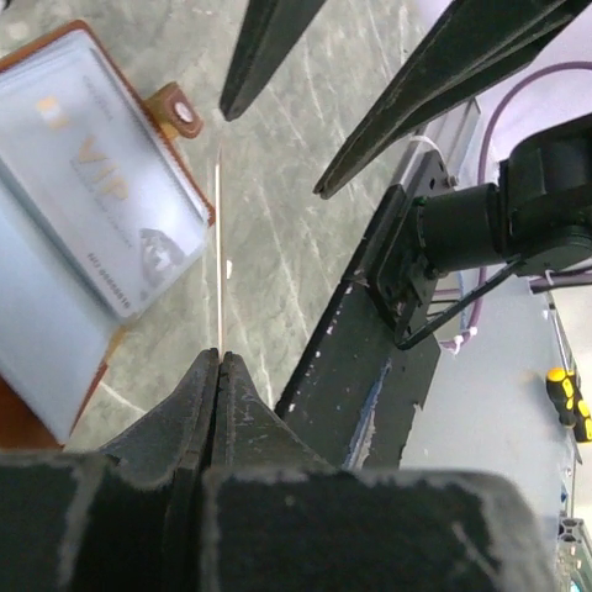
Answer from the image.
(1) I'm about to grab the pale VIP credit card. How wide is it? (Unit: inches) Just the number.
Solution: 3.8
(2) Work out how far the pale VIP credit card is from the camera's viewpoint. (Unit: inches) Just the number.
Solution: 7.5
